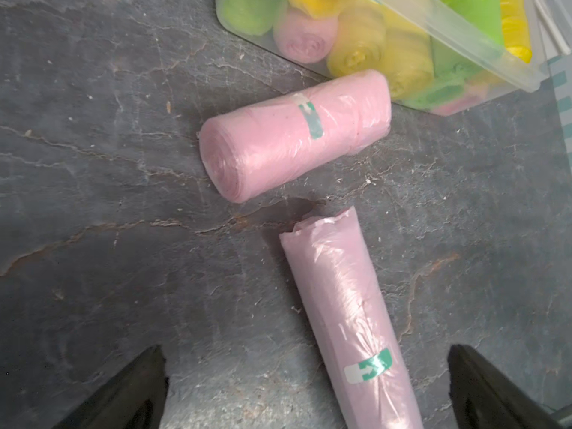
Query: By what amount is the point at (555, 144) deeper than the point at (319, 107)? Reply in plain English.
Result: The distance from the camera to the point at (555, 144) exceeds that to the point at (319, 107) by 328 mm.
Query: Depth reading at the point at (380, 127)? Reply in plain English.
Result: The estimated depth of the point at (380, 127) from the camera is 195 mm.
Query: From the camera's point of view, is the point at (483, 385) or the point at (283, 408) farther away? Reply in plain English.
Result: When the point at (283, 408) and the point at (483, 385) are compared by camera distance, the farther is the point at (283, 408).
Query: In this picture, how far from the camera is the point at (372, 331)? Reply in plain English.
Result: From the look of it, the point at (372, 331) is 163 mm from the camera.
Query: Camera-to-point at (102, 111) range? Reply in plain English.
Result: In this image, the depth of the point at (102, 111) is roughly 155 mm.
